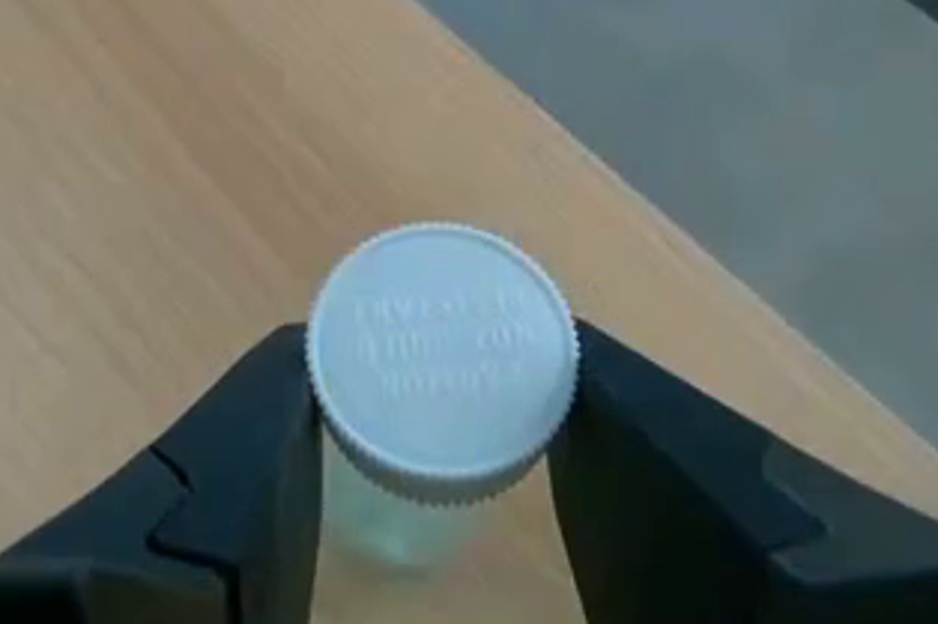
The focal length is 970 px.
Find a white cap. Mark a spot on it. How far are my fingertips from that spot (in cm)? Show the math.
Where the fingertips would meet: at (445, 359), depth ~ 10.9 cm
White cap: at (440, 329), depth ~ 9.1 cm
Ahead = object depth - fingertip depth = 9.1 - 10.9 = -1.8 cm
Right of the fingertips ~ -0.2 cm
Down from the fingertips ~ -0.6 cm
Total distance = sqrt(ahead**2 + right**2 + down**2) = sqrt((-1.8)**2 + (-0.2)**2 + (-0.6)**2) = 1.9 cm
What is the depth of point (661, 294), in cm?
16.7
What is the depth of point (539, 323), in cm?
9.3
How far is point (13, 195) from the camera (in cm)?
16.8
